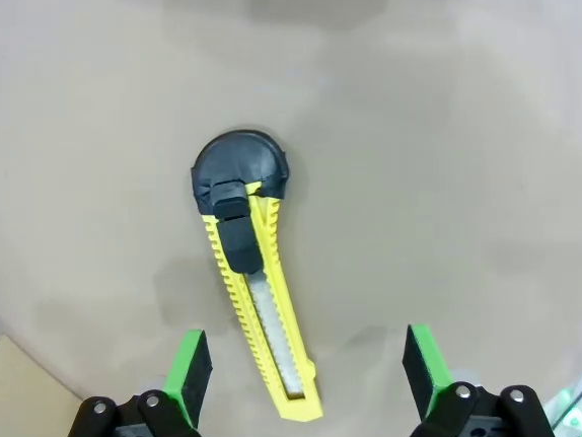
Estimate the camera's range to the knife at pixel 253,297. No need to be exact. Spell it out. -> One hundred fifty-five millimetres
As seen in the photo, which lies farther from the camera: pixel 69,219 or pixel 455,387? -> Pixel 69,219
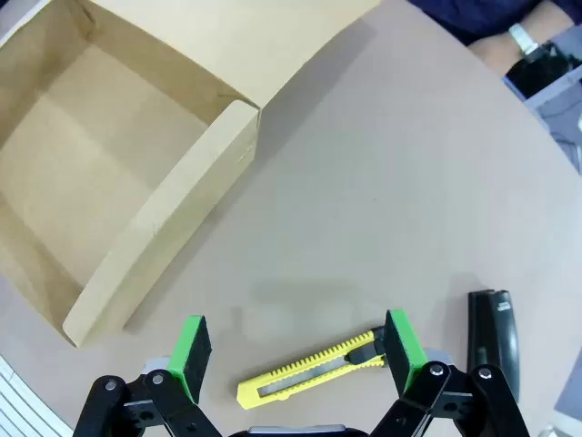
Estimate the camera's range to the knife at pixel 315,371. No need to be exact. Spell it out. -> Two hundred fifty-one millimetres
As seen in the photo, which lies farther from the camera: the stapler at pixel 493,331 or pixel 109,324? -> The stapler at pixel 493,331
